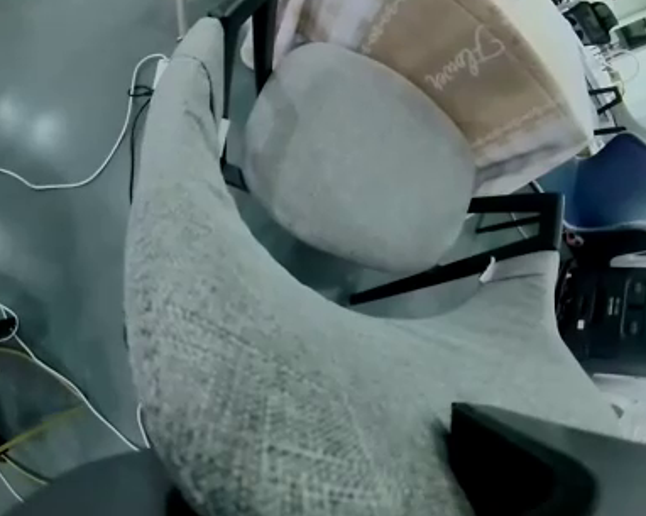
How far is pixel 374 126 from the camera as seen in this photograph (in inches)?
16.07

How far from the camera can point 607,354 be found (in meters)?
0.731

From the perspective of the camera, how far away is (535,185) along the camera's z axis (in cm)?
59.4

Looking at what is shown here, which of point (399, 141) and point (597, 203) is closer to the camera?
point (399, 141)

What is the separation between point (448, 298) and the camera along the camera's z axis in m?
0.944

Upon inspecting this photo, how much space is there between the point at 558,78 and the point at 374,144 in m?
0.359

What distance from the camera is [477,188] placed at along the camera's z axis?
57.6 cm

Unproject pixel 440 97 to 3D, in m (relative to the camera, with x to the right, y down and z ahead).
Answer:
(0.220, -0.336, 0.442)

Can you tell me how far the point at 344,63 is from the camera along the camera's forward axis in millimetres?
396

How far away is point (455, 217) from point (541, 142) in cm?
25.8

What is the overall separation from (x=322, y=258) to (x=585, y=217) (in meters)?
0.925

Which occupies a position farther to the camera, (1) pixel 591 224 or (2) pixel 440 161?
(1) pixel 591 224

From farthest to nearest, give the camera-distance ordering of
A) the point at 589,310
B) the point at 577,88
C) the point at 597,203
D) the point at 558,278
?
the point at 558,278 > the point at 589,310 > the point at 597,203 > the point at 577,88

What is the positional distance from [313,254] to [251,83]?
631mm

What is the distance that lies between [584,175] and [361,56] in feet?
3.106

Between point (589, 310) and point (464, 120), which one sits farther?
point (589, 310)

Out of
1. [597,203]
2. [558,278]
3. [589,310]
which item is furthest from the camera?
[558,278]

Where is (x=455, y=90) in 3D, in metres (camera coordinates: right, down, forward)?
(0.239, -0.337, 0.411)

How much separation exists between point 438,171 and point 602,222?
65.5cm

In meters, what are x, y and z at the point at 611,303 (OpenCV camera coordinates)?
(1.483, 0.205, 0.786)

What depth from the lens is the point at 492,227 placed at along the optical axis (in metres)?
0.925

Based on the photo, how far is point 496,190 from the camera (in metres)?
0.526

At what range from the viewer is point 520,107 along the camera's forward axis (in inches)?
14.08
